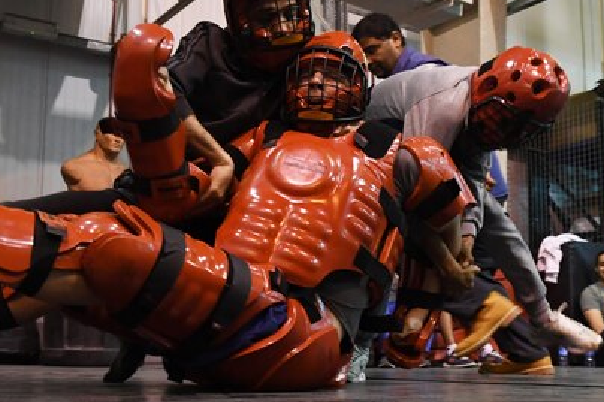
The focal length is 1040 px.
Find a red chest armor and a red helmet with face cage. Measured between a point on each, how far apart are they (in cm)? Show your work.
Red chest armor: pixel (313, 208), depth ≈ 241.0 cm
Red helmet with face cage: pixel (266, 6), depth ≈ 264.3 cm
Offset in the image plane ≈ 53.6 cm
Depth offset = 264.3 - 241.0 = 23.3 cm
Distance = sqrt(offset in the image plane^2 + depth offset^2) = sqrt(53.6^2 + 23.3^2) = 58.4 cm
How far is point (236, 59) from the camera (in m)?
2.841
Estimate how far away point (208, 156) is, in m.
2.486
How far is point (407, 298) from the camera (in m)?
3.027
